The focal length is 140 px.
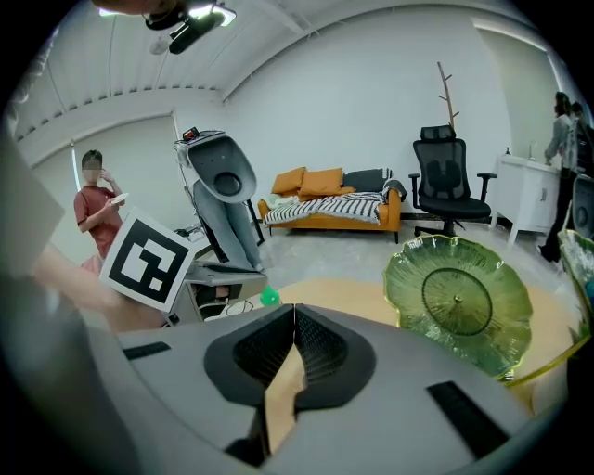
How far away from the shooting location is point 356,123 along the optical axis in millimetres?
1347

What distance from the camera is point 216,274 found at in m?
0.152

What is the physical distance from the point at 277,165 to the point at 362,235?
1.728m

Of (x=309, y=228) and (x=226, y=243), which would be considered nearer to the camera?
(x=226, y=243)

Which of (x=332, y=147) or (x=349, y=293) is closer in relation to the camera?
(x=349, y=293)

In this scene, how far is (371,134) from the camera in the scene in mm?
1319

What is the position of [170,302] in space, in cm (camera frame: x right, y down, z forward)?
(-10.6, 5.7, 9.1)

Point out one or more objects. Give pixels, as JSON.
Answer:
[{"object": "large scalloped green glass dish", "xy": [459, 301]}]

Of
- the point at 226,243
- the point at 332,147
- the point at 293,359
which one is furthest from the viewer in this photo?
the point at 332,147

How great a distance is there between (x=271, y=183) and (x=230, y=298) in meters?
2.497

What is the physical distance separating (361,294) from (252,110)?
2.978 meters

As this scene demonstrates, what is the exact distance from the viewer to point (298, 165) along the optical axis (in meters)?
2.015

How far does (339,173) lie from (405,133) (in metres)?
0.929

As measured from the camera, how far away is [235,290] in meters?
0.159

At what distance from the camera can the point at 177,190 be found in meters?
1.976

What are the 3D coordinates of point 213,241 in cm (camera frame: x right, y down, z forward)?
(-101.5, 6.0, 164.9)

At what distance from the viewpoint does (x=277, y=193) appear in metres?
2.103

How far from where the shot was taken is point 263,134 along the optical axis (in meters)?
2.050
